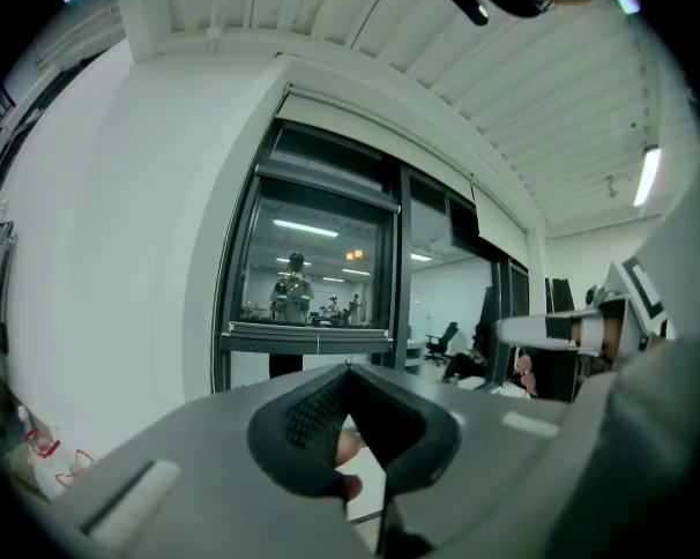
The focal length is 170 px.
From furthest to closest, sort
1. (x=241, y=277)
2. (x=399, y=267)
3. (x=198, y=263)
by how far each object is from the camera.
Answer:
(x=399, y=267), (x=241, y=277), (x=198, y=263)

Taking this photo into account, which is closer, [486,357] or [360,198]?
[360,198]

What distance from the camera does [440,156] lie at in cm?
109.3

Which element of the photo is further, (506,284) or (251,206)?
(506,284)

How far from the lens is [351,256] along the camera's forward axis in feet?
2.769

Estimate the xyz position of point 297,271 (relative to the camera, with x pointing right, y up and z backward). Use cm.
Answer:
(-22.8, 3.3, -73.7)

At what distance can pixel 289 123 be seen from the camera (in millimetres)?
900

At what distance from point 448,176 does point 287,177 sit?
3.878 feet

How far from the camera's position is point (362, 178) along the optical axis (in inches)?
43.08

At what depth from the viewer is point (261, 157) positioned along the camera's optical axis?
2.151 ft

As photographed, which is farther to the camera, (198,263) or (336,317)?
(336,317)

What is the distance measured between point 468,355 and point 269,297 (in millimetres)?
2269

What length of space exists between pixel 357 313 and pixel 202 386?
68.1 centimetres

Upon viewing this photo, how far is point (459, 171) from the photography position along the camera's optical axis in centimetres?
119.6

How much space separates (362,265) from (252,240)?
20.40 inches

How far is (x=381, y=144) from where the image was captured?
0.892 meters

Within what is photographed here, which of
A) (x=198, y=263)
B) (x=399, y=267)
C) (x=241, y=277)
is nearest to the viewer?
(x=198, y=263)

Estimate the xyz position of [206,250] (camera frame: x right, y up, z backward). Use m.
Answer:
(-0.425, 0.088, -0.426)

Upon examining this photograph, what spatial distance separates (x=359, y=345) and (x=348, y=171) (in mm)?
1075

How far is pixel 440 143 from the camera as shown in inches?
40.41

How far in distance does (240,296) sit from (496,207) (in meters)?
2.297

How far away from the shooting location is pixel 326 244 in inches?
31.63

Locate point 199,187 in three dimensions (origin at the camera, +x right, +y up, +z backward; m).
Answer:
(-0.416, 0.256, -0.359)
